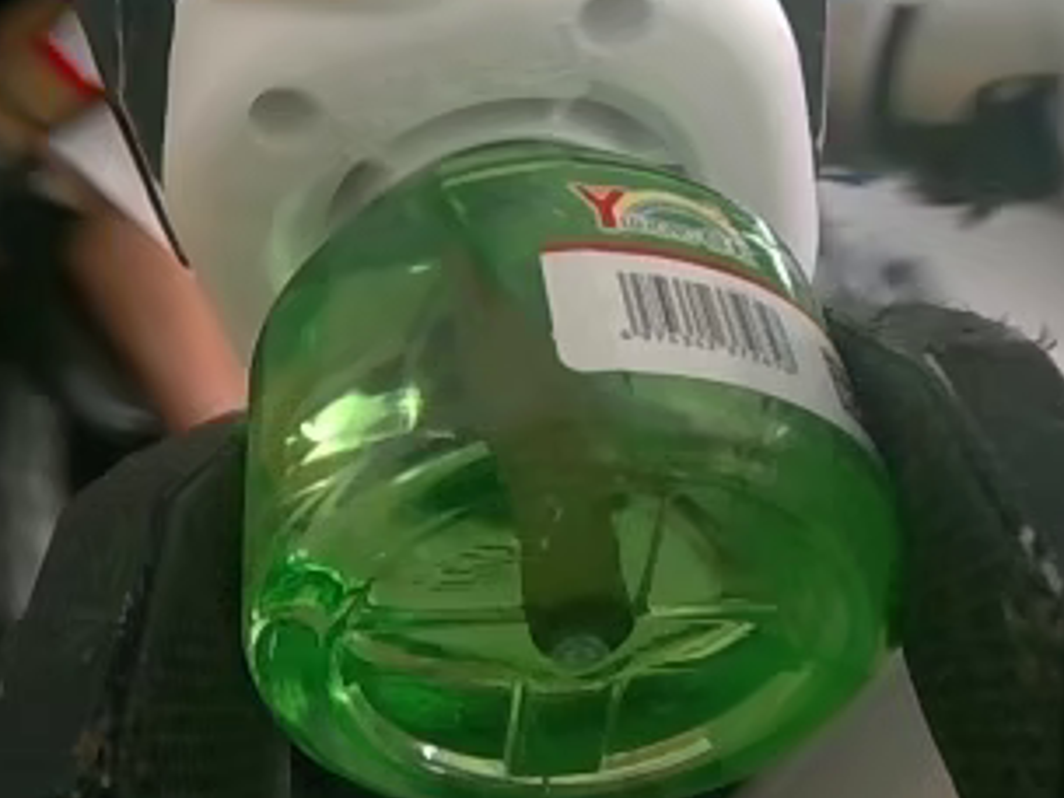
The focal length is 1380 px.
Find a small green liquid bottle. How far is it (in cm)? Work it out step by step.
Position in the image: (575, 530)
Opposite edges: (250, 479), (887, 479)
Size in the image = 887 - 250 = 637 px
True size ≈ 3.9 cm
Distance from the camera = focal length × true size / size in the image = 1380 × 3.9 / 637 = 8.4 cm
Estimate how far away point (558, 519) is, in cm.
8.1
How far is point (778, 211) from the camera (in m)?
0.119
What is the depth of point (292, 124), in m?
0.108
